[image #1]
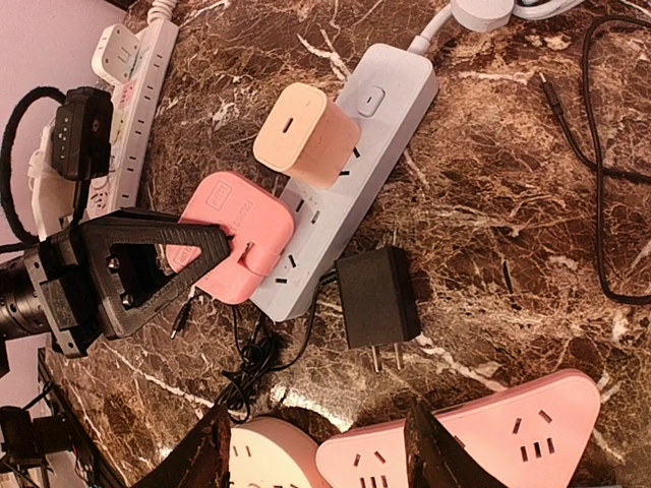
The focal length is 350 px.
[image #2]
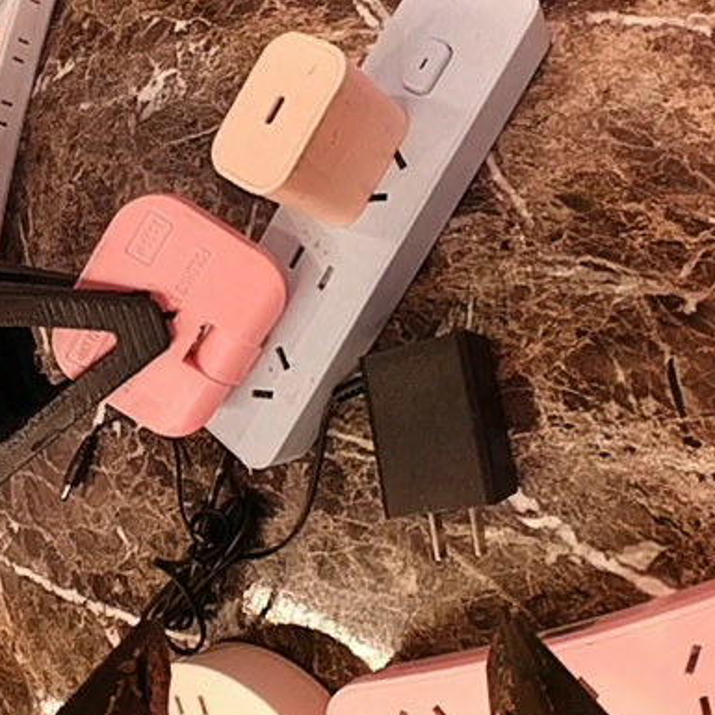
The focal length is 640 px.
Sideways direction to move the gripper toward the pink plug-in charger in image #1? left
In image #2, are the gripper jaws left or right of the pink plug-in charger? right
